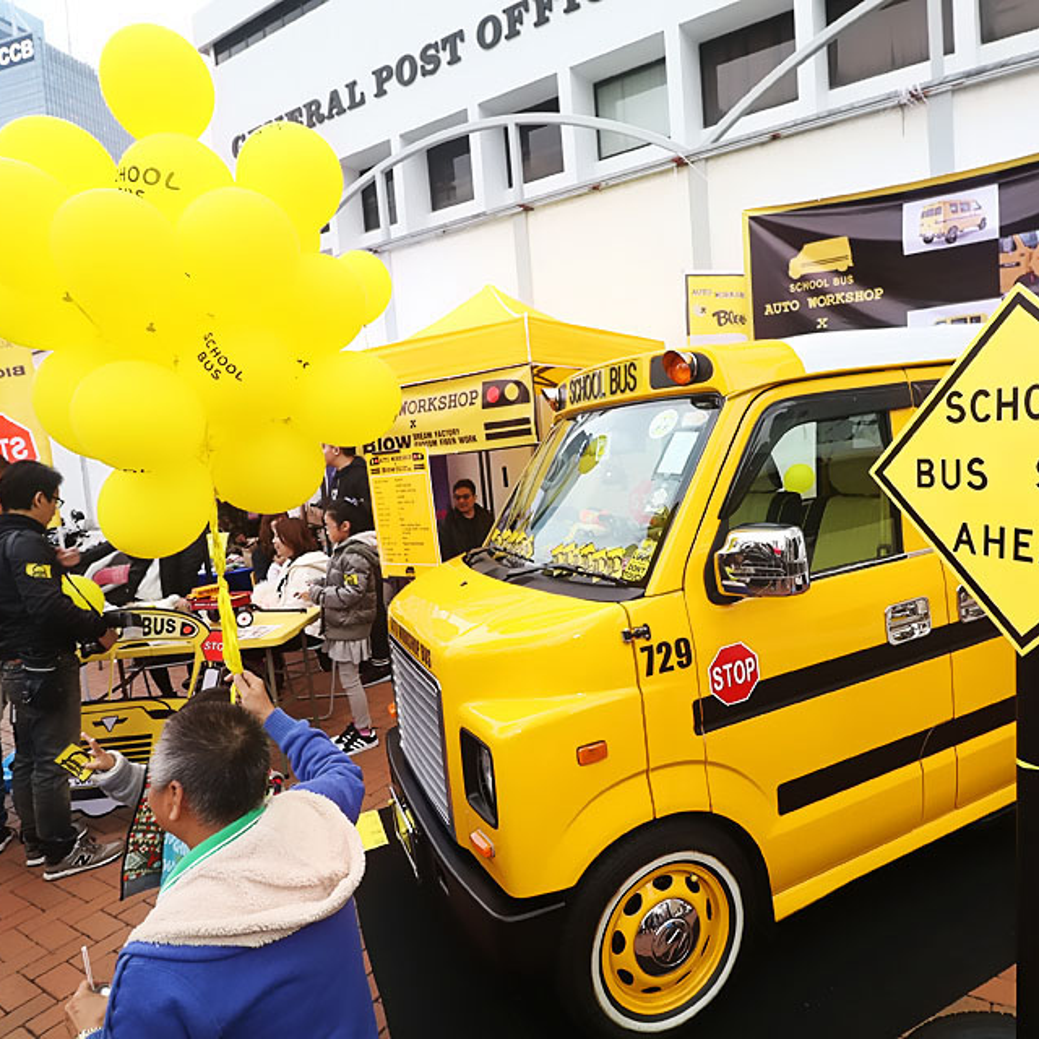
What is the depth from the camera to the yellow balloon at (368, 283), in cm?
359.8
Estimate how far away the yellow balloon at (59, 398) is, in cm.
285.4
